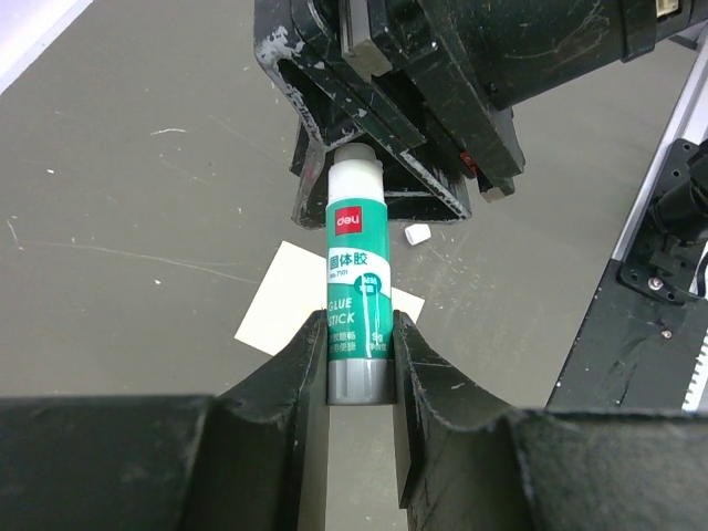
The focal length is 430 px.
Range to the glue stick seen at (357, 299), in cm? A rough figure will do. 13 cm
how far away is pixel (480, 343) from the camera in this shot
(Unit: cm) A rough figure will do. 44 cm
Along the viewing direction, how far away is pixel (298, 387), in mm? 84 mm
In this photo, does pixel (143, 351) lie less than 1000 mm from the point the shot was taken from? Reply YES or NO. YES
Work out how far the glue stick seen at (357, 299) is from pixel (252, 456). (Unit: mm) 81 mm
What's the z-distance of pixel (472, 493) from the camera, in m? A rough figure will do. 0.05 m
